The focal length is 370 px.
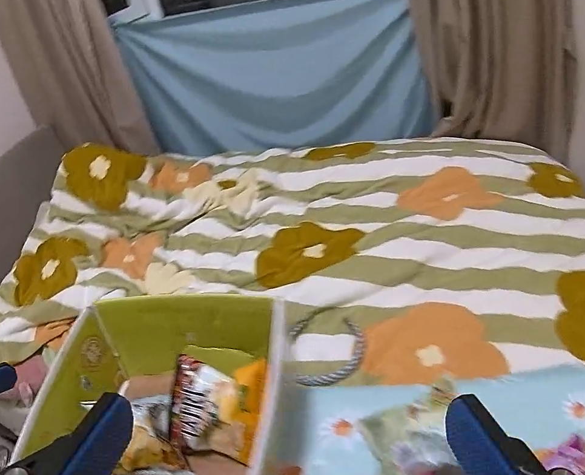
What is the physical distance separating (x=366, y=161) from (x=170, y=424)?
96.7 centimetres

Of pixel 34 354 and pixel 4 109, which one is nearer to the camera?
pixel 34 354

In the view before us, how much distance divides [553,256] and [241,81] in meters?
1.296

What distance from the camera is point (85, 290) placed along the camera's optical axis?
2.845ft

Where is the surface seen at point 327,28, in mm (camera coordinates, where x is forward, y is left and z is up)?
(1303, -139, 834)

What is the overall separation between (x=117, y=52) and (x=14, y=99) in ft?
1.725

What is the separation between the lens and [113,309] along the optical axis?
1.419 feet

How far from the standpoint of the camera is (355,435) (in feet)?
1.156

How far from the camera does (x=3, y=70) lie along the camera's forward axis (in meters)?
1.107

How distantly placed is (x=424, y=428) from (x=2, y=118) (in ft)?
5.593

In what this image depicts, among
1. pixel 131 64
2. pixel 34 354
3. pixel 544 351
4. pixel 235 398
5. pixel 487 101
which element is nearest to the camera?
pixel 235 398

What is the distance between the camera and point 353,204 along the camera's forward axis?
3.305 feet

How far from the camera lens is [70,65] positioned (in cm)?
115.0

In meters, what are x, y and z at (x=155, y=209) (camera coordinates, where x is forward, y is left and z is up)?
(1.096, 0.419, 0.094)

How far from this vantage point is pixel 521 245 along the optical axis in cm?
76.4

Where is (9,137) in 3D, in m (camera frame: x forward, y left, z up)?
(1.174, 1.156, 0.466)

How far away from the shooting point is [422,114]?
1.483 meters

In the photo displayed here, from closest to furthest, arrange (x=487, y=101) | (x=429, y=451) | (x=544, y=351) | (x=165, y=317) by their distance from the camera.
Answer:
(x=429, y=451)
(x=165, y=317)
(x=544, y=351)
(x=487, y=101)

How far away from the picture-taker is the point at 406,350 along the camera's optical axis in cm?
62.2

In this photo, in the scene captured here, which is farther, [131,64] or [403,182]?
[131,64]

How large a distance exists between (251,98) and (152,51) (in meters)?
0.477

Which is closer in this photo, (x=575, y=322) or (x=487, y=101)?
(x=575, y=322)

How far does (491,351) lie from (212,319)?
19.28 inches
